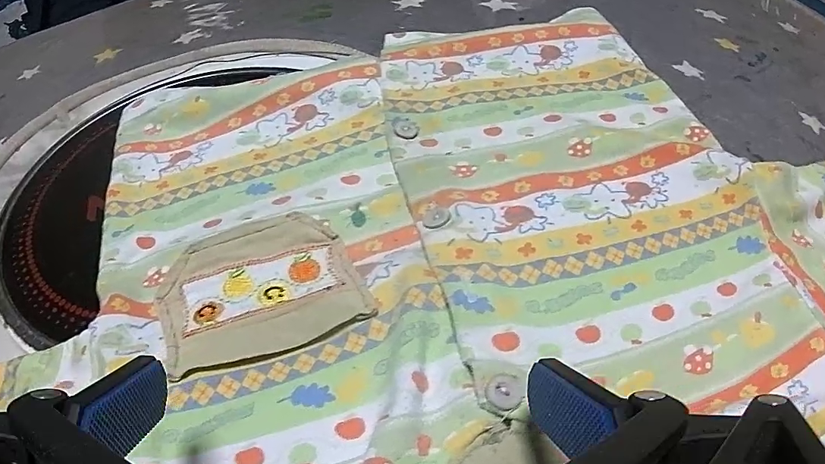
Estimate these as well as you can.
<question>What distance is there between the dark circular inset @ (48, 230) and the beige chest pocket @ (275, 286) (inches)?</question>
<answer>About 6 in.</answer>
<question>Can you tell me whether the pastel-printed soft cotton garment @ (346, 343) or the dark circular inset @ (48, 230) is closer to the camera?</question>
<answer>It looks like the pastel-printed soft cotton garment is nearer.</answer>
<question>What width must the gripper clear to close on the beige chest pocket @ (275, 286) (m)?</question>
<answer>It's about 0.08 m across.</answer>
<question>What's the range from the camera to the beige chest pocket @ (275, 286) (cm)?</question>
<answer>Its depth is about 23 cm.</answer>
